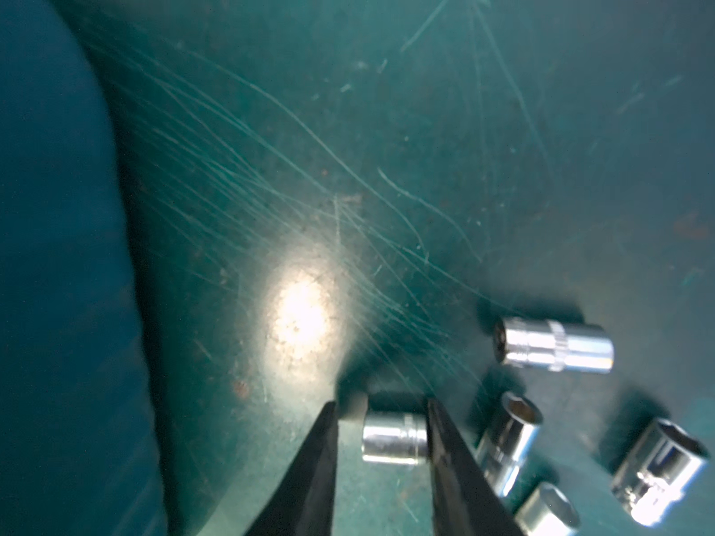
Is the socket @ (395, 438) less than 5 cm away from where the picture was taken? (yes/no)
No.

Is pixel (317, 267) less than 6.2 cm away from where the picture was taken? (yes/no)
No.

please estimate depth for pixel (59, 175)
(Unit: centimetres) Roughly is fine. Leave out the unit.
6

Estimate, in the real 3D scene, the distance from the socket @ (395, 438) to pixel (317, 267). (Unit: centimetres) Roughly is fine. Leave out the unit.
5

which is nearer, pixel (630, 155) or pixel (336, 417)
pixel (630, 155)

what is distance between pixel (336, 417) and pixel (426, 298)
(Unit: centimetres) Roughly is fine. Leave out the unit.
4

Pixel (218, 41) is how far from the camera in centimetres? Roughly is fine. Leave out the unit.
7

